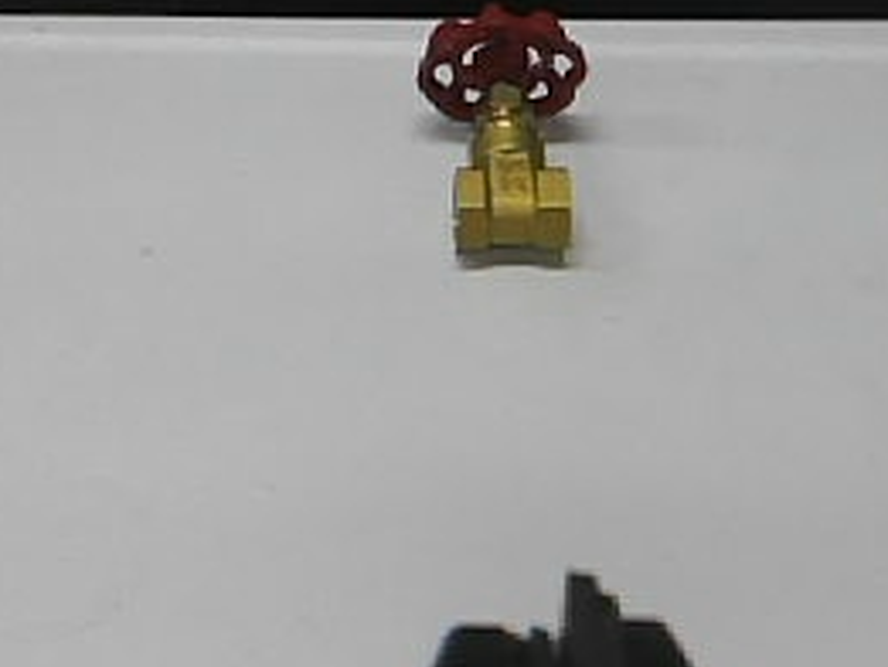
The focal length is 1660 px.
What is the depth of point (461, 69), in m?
0.52
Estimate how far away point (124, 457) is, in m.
0.44
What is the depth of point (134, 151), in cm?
52.3
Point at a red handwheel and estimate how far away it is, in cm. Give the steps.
Pixel: (498, 49)
Edges: (419, 65), (582, 58)
Size in the image = sqrt((582 - 419)^2 + (65 - 58)^2) = 163 px
Actual size: about 5.2 cm
Depth = focal length * actual size / size in the image = 1660 * 5.2 / 163 = 53.0 cm
